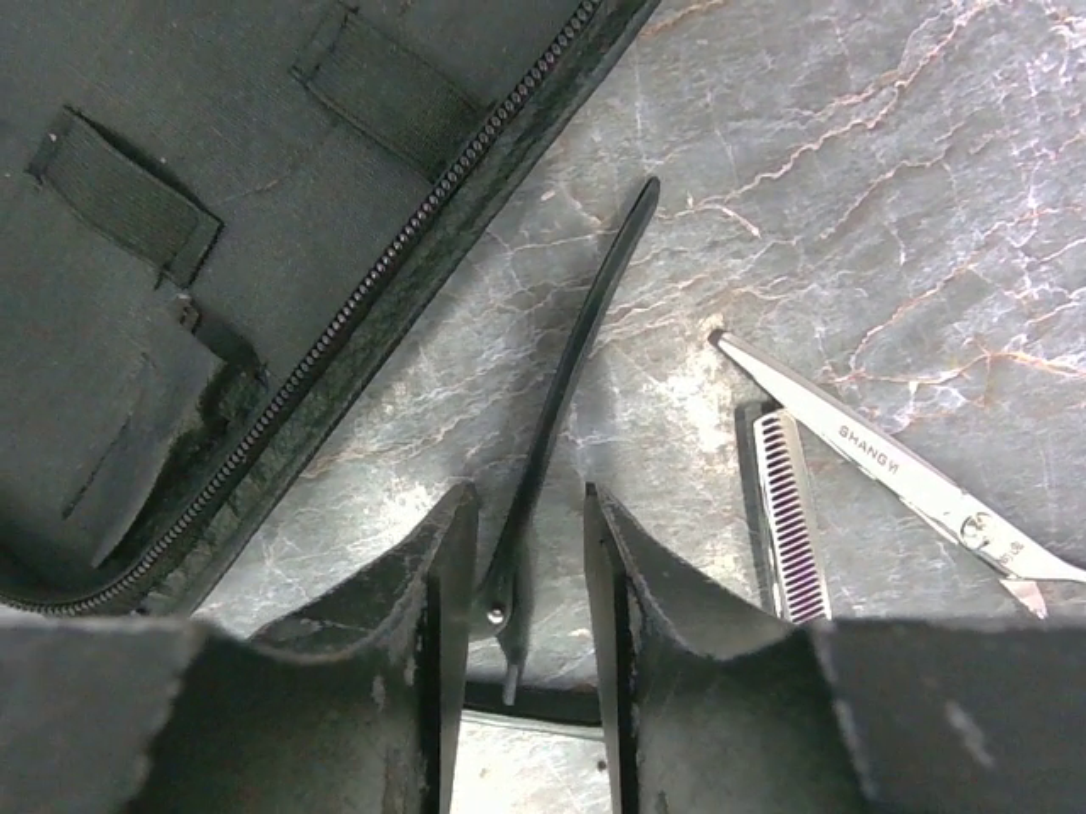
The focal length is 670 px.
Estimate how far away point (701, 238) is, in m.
0.14
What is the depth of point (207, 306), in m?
0.13
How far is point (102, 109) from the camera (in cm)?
13.2
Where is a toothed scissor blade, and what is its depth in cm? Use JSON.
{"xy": [784, 518], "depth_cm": 15.2}
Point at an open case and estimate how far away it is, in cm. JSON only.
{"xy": [153, 390], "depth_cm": 13.2}
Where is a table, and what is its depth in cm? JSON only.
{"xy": [917, 187], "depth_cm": 13.7}
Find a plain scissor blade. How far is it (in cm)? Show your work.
Position in the image: (874, 458)
Endpoints: (716, 350), (1050, 580)
Apparent size = √((1050 − 716)² + (580 − 350)²) = 406 px
Physical size ≈ 9.6 cm
Distance = focal length × physical size ÷ apparent size = 670 × 9.6 ÷ 406 = 15.8 cm
